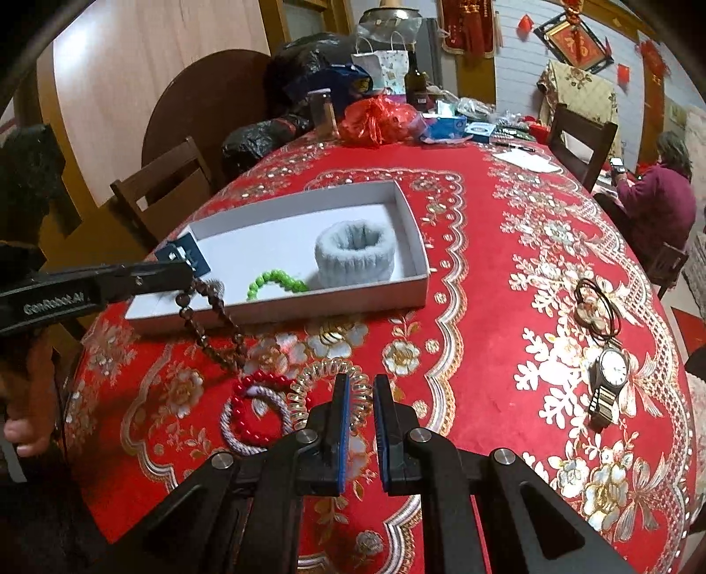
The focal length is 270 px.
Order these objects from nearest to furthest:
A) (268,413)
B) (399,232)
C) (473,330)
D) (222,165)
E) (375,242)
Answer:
(268,413), (473,330), (375,242), (399,232), (222,165)

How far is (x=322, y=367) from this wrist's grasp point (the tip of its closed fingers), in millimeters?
80

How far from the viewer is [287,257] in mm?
305

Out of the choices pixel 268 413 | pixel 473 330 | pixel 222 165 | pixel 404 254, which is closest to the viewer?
pixel 268 413

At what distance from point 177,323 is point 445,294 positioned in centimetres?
26.7

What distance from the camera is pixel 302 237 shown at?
1.092 ft

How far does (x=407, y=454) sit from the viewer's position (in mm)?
74

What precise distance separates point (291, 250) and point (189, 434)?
230 mm

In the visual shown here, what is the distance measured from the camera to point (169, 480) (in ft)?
0.488

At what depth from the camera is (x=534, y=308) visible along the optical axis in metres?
0.208

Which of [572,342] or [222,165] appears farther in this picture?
[222,165]

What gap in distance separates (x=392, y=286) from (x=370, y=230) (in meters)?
0.067

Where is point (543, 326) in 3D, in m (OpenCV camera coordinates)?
(0.164, 0.011, 0.194)

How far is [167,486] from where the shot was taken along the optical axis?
0.145m

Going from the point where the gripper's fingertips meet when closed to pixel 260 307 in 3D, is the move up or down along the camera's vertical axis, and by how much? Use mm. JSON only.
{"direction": "up", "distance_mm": 42}

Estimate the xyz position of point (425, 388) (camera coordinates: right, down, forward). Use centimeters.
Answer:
(5.0, 5.2, 18.1)

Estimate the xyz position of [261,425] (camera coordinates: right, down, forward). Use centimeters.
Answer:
(-6.7, 8.1, 17.8)

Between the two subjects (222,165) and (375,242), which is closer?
(375,242)

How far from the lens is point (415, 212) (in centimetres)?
34.0

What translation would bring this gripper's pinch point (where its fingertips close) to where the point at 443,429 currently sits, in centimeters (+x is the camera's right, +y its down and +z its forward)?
(5.7, 3.8, 2.9)

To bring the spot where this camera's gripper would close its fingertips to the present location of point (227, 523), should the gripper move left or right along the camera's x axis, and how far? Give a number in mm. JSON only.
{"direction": "left", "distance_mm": 33}

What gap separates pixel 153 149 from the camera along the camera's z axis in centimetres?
72.3

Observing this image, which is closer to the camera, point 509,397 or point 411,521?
point 411,521

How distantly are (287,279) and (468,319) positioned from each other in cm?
17.5

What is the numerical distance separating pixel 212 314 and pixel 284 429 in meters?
0.127

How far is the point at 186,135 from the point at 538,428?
1366 millimetres

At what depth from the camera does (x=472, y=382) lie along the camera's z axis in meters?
0.176
